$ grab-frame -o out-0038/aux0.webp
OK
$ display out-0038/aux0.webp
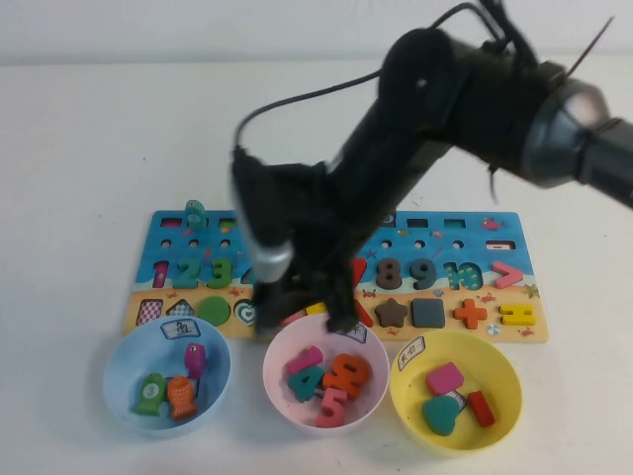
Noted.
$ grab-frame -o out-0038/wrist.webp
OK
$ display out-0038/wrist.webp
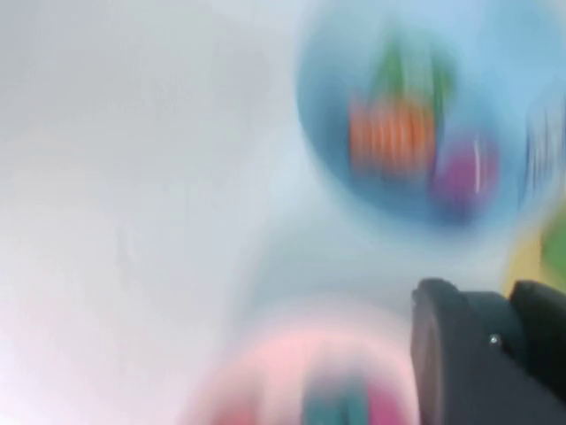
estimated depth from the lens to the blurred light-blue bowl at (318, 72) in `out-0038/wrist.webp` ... 0.27 m
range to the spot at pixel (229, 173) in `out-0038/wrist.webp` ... 0.26 m
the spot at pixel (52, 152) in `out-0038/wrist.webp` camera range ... 0.26 m
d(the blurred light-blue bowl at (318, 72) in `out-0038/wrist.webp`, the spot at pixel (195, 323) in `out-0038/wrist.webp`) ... 0.14 m
